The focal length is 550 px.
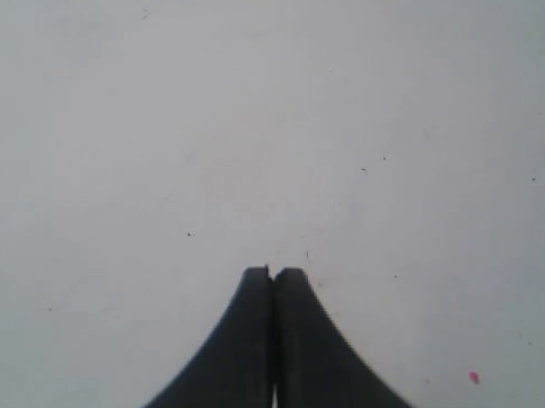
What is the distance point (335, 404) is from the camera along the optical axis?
7.1 centimetres

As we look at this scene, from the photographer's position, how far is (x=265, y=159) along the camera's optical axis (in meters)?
0.35

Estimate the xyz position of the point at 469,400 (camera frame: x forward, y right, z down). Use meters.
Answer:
(0.241, 0.082, 0.081)

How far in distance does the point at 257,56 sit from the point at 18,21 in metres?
0.23

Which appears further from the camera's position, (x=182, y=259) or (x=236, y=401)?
(x=182, y=259)

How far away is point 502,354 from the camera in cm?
25.4

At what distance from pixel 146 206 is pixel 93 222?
0.03m

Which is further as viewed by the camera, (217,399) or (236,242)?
(236,242)

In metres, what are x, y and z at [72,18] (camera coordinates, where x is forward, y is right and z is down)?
(0.486, -0.178, -0.166)

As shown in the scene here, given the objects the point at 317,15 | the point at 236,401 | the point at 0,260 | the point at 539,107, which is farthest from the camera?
the point at 317,15

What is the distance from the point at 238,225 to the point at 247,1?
0.859 ft

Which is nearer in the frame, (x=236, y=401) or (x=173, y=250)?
(x=236, y=401)

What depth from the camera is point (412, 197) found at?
0.32 m

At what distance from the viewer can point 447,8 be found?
45.7cm

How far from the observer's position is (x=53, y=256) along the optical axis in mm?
306

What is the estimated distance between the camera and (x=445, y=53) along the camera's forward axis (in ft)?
1.35

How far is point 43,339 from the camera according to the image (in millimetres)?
273

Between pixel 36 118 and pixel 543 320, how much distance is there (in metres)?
0.34

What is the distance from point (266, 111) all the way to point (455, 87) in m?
0.13

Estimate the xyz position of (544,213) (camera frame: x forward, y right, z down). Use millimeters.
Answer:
(305, 147, 5)

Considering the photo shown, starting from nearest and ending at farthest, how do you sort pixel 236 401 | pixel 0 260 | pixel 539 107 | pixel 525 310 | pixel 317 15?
pixel 236 401 < pixel 525 310 < pixel 0 260 < pixel 539 107 < pixel 317 15

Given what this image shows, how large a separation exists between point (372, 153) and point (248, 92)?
0.11m

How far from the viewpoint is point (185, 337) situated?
26.9cm
